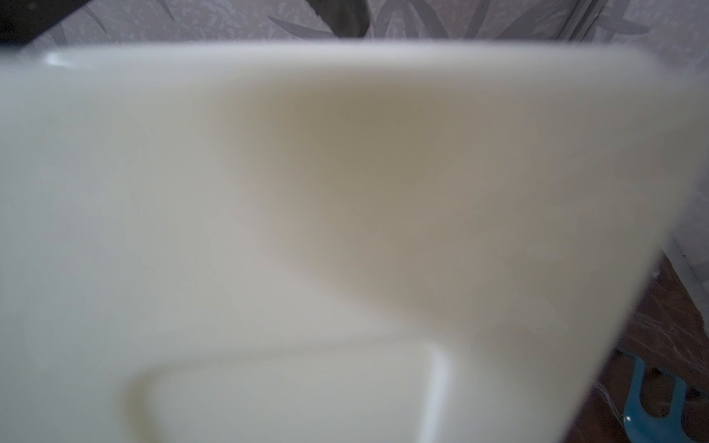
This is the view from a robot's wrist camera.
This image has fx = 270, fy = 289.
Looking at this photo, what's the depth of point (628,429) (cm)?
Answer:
~26.5 cm
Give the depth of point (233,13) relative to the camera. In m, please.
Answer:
~0.445 m
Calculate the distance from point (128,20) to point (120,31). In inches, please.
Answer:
~1.2 in
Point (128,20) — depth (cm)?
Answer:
~44.2 cm
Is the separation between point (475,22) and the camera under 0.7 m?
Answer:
yes
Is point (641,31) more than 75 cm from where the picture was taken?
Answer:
no
